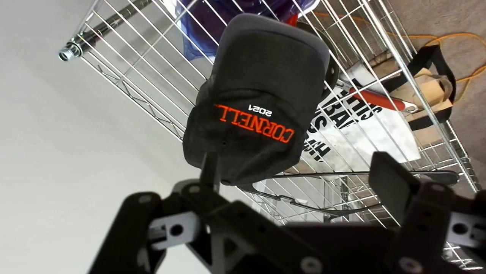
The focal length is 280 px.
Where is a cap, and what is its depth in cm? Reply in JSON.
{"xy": [258, 95], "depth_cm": 36.5}
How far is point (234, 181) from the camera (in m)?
0.395
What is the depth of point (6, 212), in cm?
47.1
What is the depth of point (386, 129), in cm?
75.9
